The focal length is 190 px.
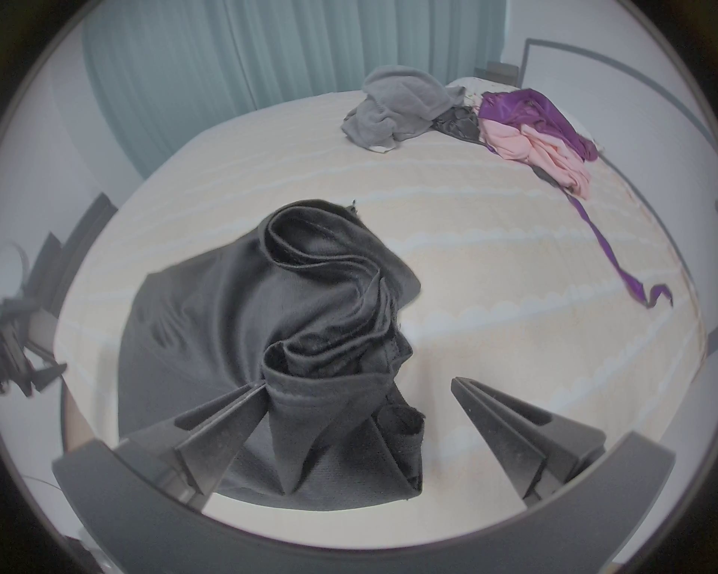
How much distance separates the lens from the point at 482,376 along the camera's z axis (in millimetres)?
107

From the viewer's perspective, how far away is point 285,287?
0.448 ft

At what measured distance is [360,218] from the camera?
18.8cm

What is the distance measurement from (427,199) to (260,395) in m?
0.224

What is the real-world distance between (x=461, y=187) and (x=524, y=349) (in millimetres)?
192

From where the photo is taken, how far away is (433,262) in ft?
0.504

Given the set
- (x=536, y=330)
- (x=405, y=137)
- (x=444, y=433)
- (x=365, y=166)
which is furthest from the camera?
(x=405, y=137)

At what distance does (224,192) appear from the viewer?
258 mm

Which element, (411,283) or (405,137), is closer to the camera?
(411,283)

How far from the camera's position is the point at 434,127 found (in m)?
0.312

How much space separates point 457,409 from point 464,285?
90mm

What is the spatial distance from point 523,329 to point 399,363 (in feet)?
0.329

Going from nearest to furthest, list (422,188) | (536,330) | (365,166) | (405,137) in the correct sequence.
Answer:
(536,330) → (422,188) → (365,166) → (405,137)

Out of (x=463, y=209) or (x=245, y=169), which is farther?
(x=245, y=169)

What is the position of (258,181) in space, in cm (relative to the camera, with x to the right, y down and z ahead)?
(-15.6, -16.5, 25.7)

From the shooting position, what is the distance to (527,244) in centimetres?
15.5

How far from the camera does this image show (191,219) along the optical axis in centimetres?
23.6

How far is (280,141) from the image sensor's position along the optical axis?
13.61 inches

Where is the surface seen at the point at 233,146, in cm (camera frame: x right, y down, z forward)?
(-34.8, -39.1, 40.3)

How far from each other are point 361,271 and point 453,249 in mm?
89

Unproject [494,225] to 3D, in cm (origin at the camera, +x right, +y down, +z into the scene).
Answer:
(14.1, -6.4, 17.0)

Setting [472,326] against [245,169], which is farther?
[245,169]

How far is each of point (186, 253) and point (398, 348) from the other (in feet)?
0.904
